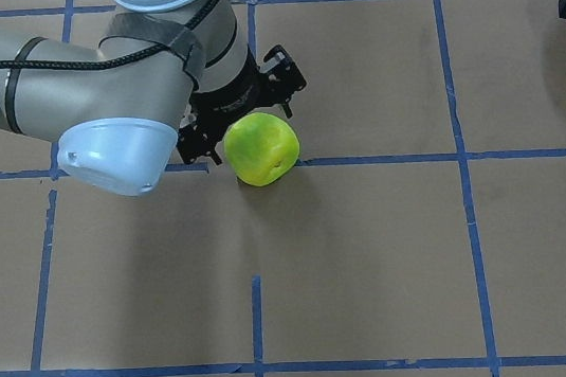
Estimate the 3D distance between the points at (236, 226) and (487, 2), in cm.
44.3
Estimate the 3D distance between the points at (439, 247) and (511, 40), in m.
0.30
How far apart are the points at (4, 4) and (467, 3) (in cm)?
61.5
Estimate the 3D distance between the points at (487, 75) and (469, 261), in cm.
24.3
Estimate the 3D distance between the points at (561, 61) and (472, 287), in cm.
31.9
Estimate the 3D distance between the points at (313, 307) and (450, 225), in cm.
18.4
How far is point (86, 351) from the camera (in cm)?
80.1
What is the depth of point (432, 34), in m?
0.94
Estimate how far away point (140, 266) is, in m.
0.84
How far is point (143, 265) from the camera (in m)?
0.84
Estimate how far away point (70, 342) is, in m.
0.81
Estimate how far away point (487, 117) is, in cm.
89.6
